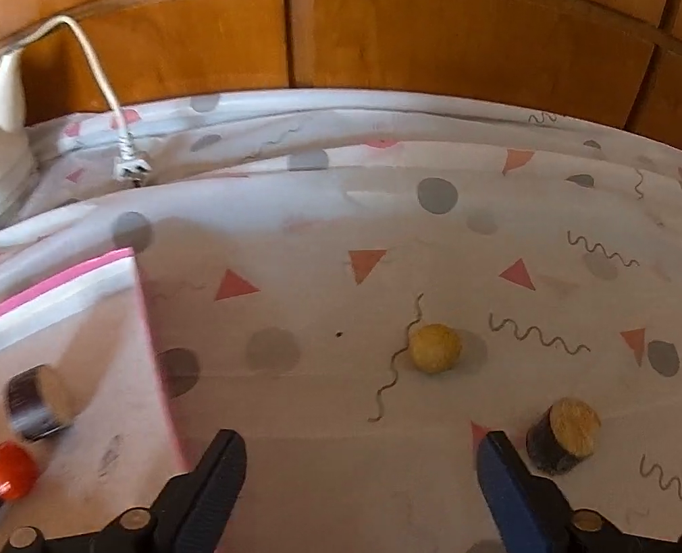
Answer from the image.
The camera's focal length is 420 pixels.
more distant: the spot at pixel <316, 497> or the spot at pixel <656, 91>	The spot at pixel <656, 91>
the spot at pixel <670, 90> observed depth	0.342m
the spot at pixel <670, 90> to the spot at pixel <60, 208> straight line	0.632m
depth of the spot at pixel <285, 524>	0.156m
the spot at pixel <100, 104> rearward offset from the spot at pixel <60, 208>	0.111m
the spot at pixel <186, 264> z distance from camera	0.258m
3D distance between the spot at pixel <186, 264> and the spot at pixel <100, 104>	0.279m
